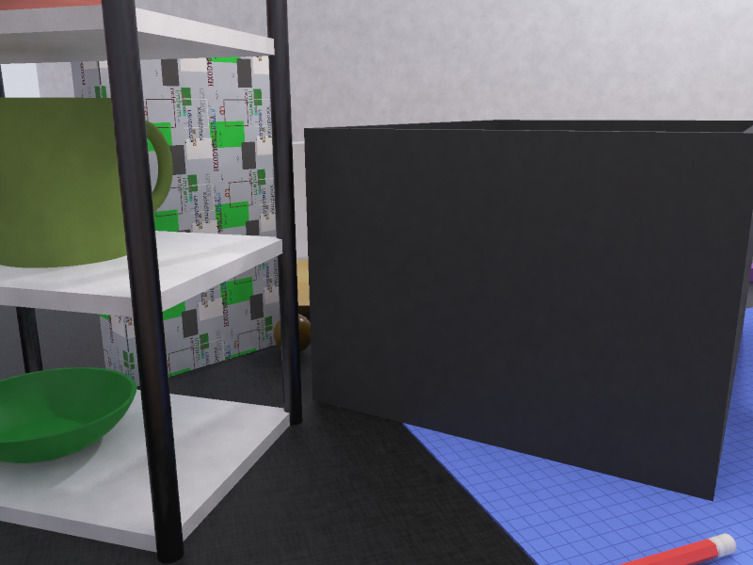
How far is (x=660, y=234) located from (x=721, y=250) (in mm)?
34

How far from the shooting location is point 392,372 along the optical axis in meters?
0.510

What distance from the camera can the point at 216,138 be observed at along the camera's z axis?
601mm

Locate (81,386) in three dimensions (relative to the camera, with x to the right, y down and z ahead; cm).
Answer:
(-22.7, 8.0, 51.5)

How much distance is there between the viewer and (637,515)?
39.6 cm

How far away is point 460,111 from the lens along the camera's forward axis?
3.531 m

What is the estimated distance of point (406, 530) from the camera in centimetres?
38.6

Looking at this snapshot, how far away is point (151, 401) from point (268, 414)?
183 millimetres

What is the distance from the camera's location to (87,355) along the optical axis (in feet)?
2.185

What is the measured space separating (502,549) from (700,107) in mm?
3154

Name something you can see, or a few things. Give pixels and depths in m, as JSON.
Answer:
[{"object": "mug", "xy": [65, 182], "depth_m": 0.389}]

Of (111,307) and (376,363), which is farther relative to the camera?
(376,363)

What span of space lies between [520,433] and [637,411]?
0.082m

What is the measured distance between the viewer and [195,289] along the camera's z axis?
14.66 inches

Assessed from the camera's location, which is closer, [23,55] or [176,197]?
[23,55]

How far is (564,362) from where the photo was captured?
1.439 feet

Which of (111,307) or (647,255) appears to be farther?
(647,255)

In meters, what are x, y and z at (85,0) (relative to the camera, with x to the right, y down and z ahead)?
(-0.169, -0.163, 0.388)
